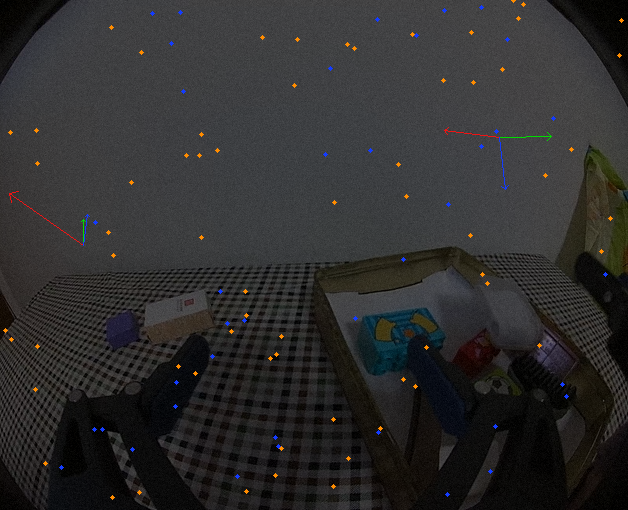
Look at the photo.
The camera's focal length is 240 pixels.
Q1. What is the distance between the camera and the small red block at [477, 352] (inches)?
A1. about 5.4 in

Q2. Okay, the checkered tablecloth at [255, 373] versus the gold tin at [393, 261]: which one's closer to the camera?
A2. the checkered tablecloth

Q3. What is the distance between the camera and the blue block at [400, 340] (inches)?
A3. about 6.2 in

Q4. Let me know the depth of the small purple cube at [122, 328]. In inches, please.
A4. about 7.9 in

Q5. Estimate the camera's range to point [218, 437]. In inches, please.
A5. about 5.2 in

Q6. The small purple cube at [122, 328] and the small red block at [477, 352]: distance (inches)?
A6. about 13.4 in

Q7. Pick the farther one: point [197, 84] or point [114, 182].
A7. point [114, 182]

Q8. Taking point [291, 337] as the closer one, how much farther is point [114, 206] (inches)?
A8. about 3.0 in

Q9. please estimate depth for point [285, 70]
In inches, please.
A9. about 8.3 in

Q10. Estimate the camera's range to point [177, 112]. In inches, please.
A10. about 9.1 in

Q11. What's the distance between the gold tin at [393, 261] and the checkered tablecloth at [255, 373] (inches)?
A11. about 7.1 in

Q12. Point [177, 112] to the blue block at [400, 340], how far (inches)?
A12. about 14.0 in

